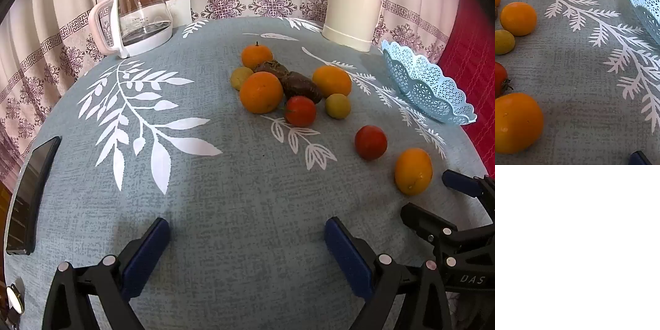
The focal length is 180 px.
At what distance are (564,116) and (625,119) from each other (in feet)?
0.144

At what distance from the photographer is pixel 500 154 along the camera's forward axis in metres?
0.103

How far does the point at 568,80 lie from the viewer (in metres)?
0.148

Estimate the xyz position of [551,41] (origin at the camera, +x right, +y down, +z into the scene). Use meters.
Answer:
(-0.025, -0.042, 0.181)

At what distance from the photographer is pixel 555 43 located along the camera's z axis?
180mm

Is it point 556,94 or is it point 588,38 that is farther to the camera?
point 588,38

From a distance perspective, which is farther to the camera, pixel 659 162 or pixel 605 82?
pixel 605 82

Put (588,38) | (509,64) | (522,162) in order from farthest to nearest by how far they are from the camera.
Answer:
(588,38), (509,64), (522,162)

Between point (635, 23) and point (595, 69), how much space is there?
0.355ft

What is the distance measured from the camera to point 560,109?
0.130 meters

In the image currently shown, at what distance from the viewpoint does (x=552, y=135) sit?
0.379ft

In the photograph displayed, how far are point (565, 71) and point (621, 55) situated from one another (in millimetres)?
59

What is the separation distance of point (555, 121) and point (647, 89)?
0.269ft

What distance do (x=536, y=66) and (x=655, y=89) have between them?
0.347ft

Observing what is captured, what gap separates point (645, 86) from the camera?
0.149m

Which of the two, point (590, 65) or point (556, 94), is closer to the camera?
point (556, 94)

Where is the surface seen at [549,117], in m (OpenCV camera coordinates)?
(-0.019, 0.024, 0.124)

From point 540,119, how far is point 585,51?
0.302 feet

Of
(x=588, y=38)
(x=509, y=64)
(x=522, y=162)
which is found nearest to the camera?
(x=522, y=162)

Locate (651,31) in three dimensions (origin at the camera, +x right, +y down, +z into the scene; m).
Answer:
(0.069, -0.047, 0.154)

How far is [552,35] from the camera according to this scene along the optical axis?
0.188m

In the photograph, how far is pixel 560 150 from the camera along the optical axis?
10.9 cm

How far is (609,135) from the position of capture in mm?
117
